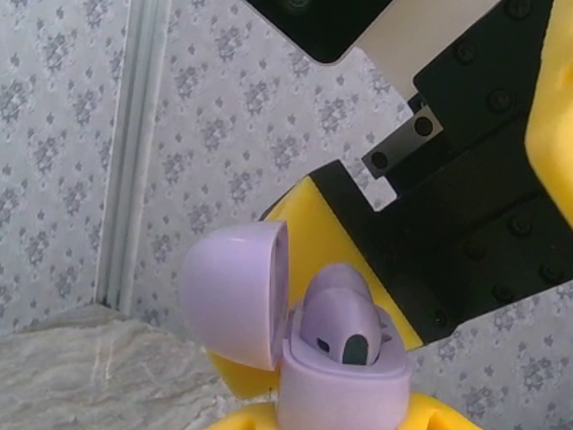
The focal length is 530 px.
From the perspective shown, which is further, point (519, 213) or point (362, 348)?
point (519, 213)

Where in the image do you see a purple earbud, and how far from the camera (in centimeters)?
(340, 325), 7.7 centimeters

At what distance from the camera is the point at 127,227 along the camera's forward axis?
0.863 metres

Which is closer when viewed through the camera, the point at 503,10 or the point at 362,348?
the point at 362,348

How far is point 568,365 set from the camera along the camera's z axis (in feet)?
2.077

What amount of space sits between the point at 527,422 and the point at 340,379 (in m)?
0.711

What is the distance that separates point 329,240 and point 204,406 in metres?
0.539

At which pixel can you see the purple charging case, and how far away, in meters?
(345, 422), 0.072 meters

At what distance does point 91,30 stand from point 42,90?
112 mm

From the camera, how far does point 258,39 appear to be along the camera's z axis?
75.5cm

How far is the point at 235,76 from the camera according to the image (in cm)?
77.4

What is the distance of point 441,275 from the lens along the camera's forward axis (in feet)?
0.512

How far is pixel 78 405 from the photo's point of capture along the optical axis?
1.914ft

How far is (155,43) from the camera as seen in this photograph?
0.807 metres

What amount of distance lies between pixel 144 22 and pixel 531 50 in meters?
0.764

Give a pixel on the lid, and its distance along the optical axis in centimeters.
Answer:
(236, 295), 7.6 centimeters

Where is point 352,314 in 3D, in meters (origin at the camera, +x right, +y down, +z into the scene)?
(0.010, 0.015, 0.077)

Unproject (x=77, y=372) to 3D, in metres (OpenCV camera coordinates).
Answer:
(-0.250, 0.190, 0.644)

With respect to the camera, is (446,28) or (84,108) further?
(84,108)

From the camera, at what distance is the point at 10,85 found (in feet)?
2.129
